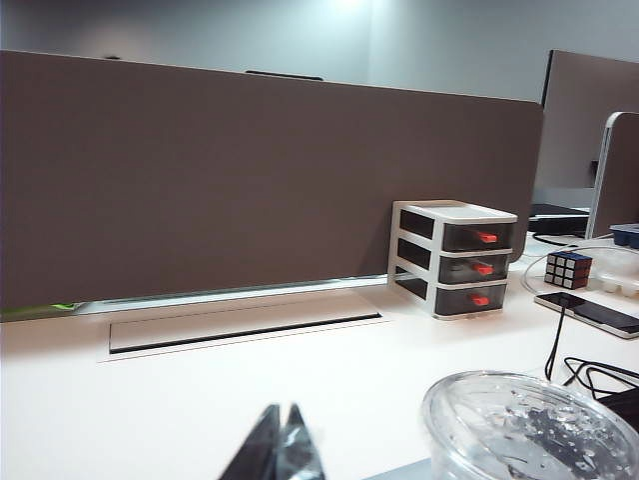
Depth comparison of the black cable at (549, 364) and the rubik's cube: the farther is the rubik's cube.
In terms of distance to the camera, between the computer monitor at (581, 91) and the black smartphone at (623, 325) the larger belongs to the computer monitor.
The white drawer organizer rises 155 millimeters from the work surface.
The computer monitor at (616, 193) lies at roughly 1024 millimeters from the camera.
